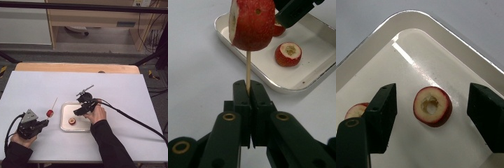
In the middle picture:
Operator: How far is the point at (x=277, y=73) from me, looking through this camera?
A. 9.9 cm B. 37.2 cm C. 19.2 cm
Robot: C. 19.2 cm
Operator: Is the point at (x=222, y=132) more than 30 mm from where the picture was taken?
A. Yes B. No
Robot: A. Yes
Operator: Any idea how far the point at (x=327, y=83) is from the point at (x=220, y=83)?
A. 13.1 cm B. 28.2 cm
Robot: A. 13.1 cm
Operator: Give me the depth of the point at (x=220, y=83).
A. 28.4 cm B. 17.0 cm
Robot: B. 17.0 cm
